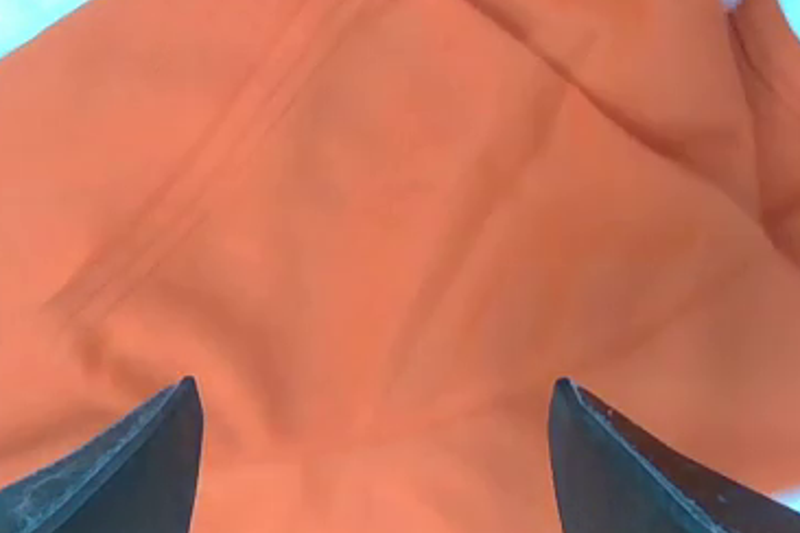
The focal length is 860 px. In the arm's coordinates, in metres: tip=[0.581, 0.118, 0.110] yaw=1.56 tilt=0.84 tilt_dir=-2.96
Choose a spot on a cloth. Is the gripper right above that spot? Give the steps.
Cloth: at (433, 140)
Going straight down, the gripper lands at: (445, 345)
Gap right in the picture: about -0.004 m
Gap up in the picture: about 0.057 m
Picture right, in the arm's axes = (cos(yaw), sin(yaw)) = (cos(1.56), sin(1.56)) = (0.011, 1.000)
Picture up, in the arm's axes = (-sin(yaw), cos(yaw)) = (-1.000, 0.011)
Move = gap right * picture right + gap up * picture up = -0.004 * (0.011, 1.000) + 0.057 * (-1.000, 0.011) = (-0.057, -0.003) m
Goal = tip + move = (0.581, 0.118) + (-0.057, -0.003) = (0.524, 0.115) m
Length of the move = sqrt((-0.057)^2 + (-0.003)^2) = 0.057 m
Lined up (within 0.02 m)? 0.057 >= 0.02, so no
